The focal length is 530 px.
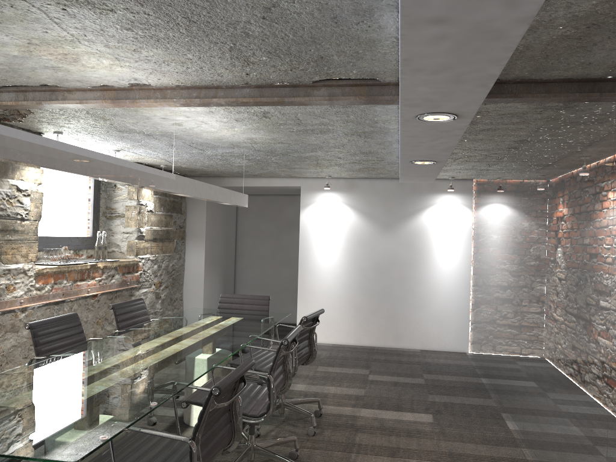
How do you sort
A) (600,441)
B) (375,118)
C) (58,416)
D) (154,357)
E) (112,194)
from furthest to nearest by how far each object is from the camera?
(112,194) > (375,118) > (154,357) > (600,441) > (58,416)

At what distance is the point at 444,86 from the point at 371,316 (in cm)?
496

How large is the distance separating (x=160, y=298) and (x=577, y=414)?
197 inches

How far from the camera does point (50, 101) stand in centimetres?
288

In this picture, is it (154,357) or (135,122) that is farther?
(135,122)

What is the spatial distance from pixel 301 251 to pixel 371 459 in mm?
3843

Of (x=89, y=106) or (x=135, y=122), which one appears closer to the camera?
(x=89, y=106)

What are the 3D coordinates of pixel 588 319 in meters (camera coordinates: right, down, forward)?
(1.31, 0.41, 2.49)

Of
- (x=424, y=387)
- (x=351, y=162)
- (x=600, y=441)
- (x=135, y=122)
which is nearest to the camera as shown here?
(x=600, y=441)

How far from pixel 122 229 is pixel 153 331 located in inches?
103

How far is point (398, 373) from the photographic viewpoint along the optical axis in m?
5.50

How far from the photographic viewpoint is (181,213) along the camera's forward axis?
711 centimetres

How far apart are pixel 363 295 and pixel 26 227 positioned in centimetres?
404

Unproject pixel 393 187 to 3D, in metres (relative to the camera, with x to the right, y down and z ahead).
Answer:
(1.08, -0.55, 6.79)

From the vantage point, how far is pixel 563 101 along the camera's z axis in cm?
250

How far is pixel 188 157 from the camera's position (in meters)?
5.41

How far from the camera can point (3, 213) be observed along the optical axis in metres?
3.90

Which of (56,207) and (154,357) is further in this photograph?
(56,207)

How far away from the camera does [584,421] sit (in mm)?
2509

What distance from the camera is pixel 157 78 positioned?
8.67 feet

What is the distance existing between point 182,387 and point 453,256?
16.1 feet

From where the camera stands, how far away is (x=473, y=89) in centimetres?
219

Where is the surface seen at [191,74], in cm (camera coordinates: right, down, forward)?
(-56, -75, 256)
